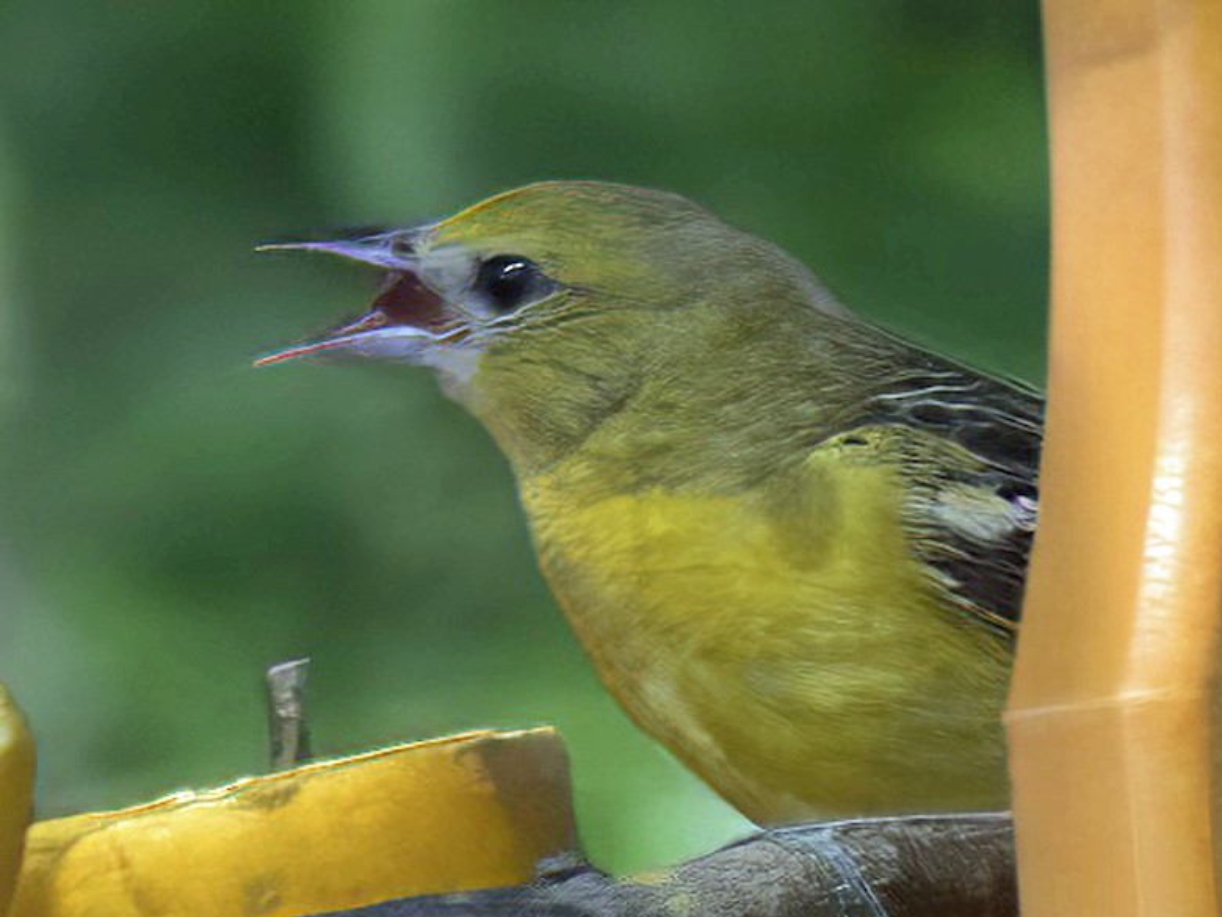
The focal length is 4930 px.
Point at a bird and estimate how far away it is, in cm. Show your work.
Position in the image: (732, 491)
Edges: (455, 215), (1008, 784)
Span in the image = sqrt((1008 - 455)**2 + (784 - 215)**2) = 793 px
Real span ~ 7.1 cm
Distance from the camera = focal length * real span / span in the image = 4930 * 7.1 / 793 = 44.1 cm
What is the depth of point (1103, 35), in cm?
34.2
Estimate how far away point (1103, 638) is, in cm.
32.7
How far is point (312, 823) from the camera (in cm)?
38.6
